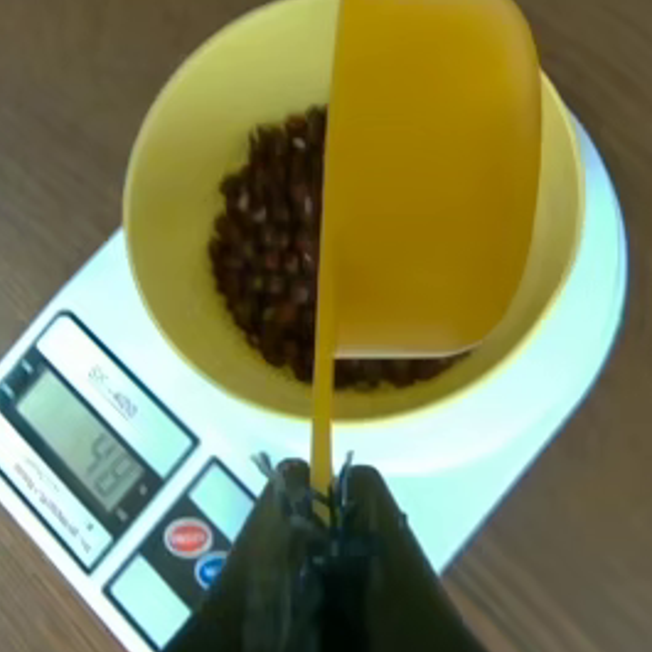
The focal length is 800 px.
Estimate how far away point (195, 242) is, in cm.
24.2
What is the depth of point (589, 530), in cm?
25.2
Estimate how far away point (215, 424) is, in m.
0.25
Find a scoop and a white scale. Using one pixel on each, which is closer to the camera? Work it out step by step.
Scoop: at (434, 97), depth ≈ 10.7 cm
White scale: at (107, 444), depth ≈ 26.0 cm
Compare the depths: 10.7 < 26.0
Closer to the camera: scoop
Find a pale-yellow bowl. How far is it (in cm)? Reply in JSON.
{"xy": [249, 79], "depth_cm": 24.0}
